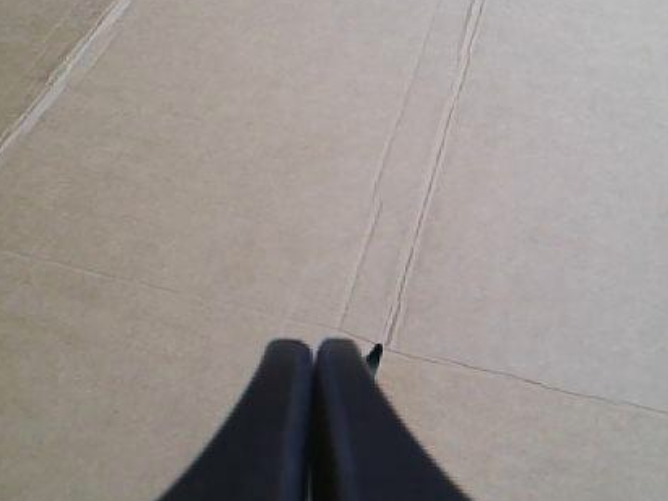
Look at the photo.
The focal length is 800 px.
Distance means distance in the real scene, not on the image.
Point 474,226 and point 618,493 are 10.7 centimeters apart.
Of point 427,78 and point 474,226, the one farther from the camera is point 427,78.
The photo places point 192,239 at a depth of 31.0 centimeters.
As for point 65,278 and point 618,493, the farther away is point 65,278.
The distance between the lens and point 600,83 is 36.7 centimeters.
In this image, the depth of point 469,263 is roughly 30.3 centimeters.
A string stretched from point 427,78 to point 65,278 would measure 18.5 centimeters.
